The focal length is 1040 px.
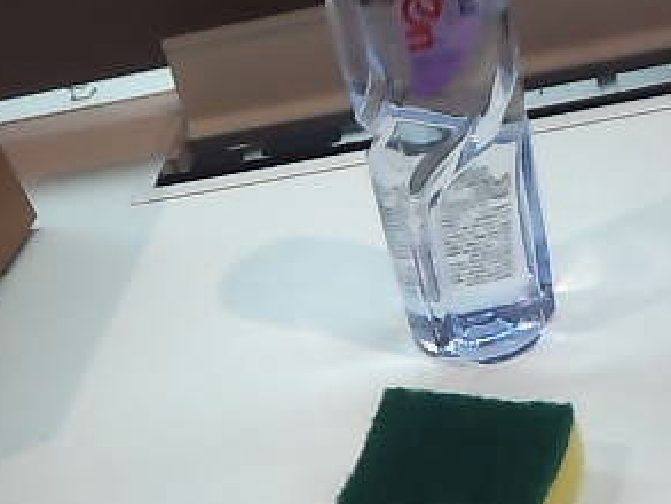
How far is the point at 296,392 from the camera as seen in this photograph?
16.88 inches

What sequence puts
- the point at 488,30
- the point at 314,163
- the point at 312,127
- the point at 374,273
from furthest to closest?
the point at 312,127
the point at 314,163
the point at 374,273
the point at 488,30

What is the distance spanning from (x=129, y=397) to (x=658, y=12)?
1.271ft

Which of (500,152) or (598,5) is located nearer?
(500,152)

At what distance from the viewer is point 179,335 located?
0.486m

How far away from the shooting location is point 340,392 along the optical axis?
42.2cm

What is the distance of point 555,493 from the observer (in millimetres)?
326

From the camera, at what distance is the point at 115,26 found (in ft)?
2.286

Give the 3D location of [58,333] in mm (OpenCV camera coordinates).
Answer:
(-137, 40, 513)

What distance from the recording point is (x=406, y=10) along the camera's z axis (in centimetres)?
33.7

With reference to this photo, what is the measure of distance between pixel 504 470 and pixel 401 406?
0.048m

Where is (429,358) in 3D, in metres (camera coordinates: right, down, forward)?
(0.039, 0.044, 0.427)

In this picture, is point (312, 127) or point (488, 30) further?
point (312, 127)

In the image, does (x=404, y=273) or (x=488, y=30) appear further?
(x=404, y=273)

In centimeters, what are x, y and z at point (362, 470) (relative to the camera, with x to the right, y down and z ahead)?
(0.9, 7.3, 34.1)

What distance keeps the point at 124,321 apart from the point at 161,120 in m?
0.234

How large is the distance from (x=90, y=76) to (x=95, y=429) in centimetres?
35.0

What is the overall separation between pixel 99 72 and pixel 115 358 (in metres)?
0.298

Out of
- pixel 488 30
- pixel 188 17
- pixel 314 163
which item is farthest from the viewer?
pixel 188 17

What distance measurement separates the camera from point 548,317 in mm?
422

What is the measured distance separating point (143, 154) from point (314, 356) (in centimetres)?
26.9

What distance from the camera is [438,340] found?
0.420 meters

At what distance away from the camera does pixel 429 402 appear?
0.360m
